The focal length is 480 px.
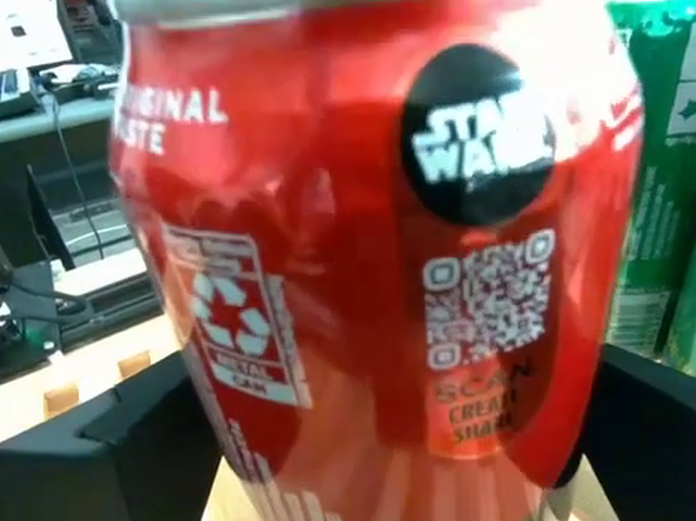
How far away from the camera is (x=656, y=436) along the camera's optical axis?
73 mm

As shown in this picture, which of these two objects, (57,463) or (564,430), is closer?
(57,463)

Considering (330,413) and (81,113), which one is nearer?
(330,413)

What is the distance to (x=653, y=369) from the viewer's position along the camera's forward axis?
3.16 inches

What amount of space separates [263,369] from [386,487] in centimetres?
2.4

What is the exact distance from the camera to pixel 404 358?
0.056 metres

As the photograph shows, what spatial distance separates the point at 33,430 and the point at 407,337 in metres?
0.049

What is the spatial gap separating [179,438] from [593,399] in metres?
0.073

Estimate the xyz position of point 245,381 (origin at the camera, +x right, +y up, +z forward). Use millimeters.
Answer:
(-13, -16, 63)

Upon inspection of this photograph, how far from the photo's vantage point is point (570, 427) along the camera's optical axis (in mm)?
73

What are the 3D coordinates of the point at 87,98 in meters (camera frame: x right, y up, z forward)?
(-0.463, 0.288, 0.866)

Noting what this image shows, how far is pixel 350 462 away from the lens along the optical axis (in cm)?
6.5

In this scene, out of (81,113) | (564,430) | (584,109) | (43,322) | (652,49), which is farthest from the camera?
(81,113)

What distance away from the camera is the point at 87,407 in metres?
0.068

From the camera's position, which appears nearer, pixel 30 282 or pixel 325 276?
pixel 325 276

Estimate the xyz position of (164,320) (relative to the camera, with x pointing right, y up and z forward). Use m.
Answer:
(-0.192, -0.064, 0.510)

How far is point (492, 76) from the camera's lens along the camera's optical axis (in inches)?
1.85

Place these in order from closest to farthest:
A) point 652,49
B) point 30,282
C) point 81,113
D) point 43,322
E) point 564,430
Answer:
point 564,430, point 652,49, point 43,322, point 30,282, point 81,113

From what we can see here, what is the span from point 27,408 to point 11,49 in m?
2.696

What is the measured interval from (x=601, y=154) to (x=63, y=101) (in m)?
0.996

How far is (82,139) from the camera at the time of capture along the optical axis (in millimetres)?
788

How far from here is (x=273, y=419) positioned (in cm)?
6.4
